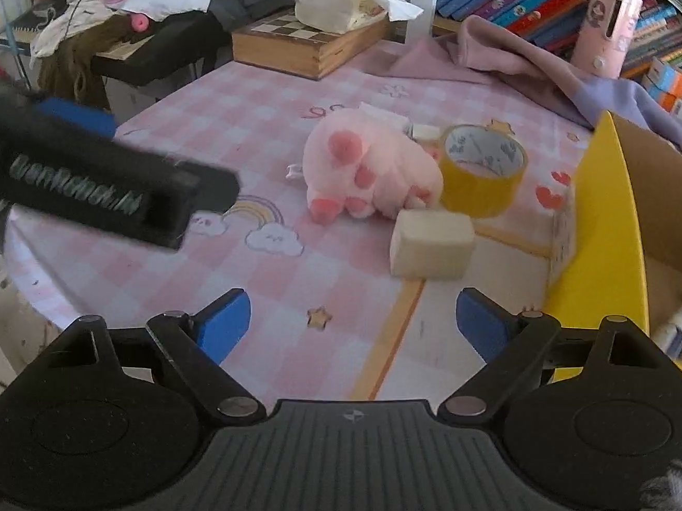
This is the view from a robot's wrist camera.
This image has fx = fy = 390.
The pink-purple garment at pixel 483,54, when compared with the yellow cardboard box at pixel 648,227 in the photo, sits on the left.
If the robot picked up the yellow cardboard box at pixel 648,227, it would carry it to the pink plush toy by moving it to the left in the frame.
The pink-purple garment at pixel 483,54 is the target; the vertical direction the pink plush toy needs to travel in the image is up.
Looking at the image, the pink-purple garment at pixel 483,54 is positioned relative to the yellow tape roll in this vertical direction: up.
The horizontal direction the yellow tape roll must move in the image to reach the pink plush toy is left.
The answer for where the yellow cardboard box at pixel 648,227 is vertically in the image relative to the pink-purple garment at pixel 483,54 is down.
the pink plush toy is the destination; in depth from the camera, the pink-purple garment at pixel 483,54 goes closer
